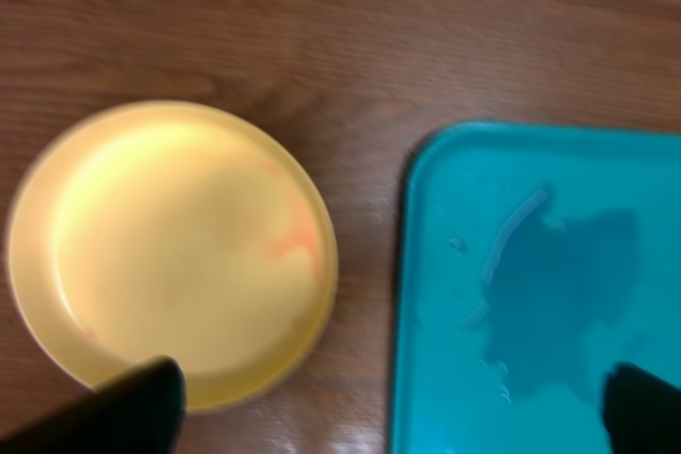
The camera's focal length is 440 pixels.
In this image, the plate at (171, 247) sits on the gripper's left.
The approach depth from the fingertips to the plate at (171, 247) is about 17.1 centimeters.
